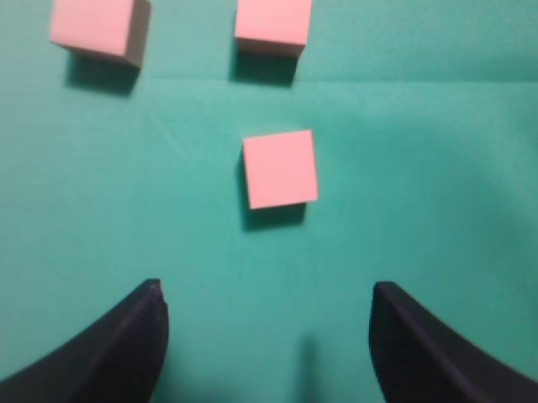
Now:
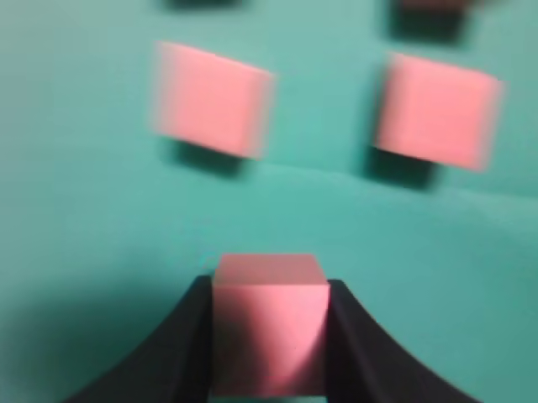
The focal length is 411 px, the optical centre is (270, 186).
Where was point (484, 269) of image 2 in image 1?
hidden
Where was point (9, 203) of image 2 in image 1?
out of view
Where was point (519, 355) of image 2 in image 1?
[364, 228]
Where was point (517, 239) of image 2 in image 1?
[332, 116]
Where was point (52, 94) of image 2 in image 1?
out of view
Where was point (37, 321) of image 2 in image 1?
out of view
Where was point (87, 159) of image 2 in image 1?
out of view
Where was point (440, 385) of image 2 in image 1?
on the gripper
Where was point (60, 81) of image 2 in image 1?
out of view
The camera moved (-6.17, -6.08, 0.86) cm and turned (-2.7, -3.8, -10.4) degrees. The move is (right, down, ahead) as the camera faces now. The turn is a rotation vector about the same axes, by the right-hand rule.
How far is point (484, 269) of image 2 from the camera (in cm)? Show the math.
Match in image 1: hidden, so can't triangulate
Depth ≈ 19.1 cm
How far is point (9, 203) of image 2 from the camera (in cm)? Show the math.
Match in image 1: out of view, so can't triangulate
Depth ≈ 19.3 cm
